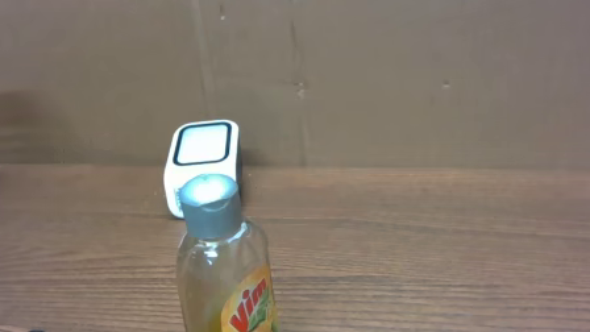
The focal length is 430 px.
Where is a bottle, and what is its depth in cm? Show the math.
Pixel: (225, 293)
Edge pixels: (182, 308), (273, 294)
Span in the image = sqrt((273 - 182)**2 + (308 - 294)**2) = 92 px
Actual span ~ 5.2 cm
Distance from the camera = focal length * actual span / span in the image = 430 * 5.2 / 92 = 24.3 cm
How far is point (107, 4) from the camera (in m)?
0.620
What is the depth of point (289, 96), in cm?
60.7
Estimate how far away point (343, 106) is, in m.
0.592
